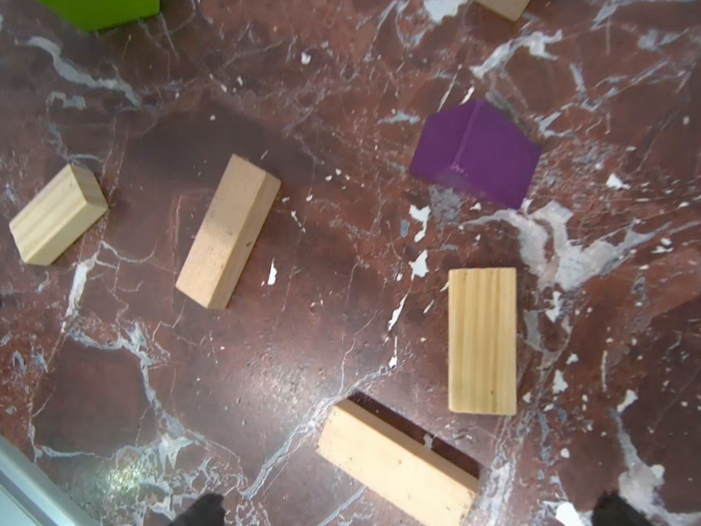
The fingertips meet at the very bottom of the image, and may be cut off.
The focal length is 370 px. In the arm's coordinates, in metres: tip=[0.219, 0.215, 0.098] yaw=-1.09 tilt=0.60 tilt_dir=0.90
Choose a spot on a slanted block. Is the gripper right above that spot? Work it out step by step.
Slanted block: at (397, 472)
Where the gripper would land: (451, 424)
Error right in the picture ≈ -0.023 m
Error up in the picture ≈ -0.018 m
Picture right, in the arm's axes = (cos(yaw), sin(yaw)) = (cos(-1.09), sin(-1.09)) = (0.462, -0.887)
Picture up, in the arm's axes = (-sin(yaw), cos(yaw)) = (0.887, 0.462)
Move = error right × picture right + error up × picture up = -0.023 × (0.462, -0.887) + (-0.018) × (0.887, 0.462) = (-0.027, 0.012) m
Goal = tip + move = (0.219, 0.215) + (-0.027, 0.012) = (0.192, 0.227) m
Distance to move = √((-0.027)² + 0.012²) = 0.030 m
Lined up (within 0.02 m)? 0.030 ≥ 0.02, so no
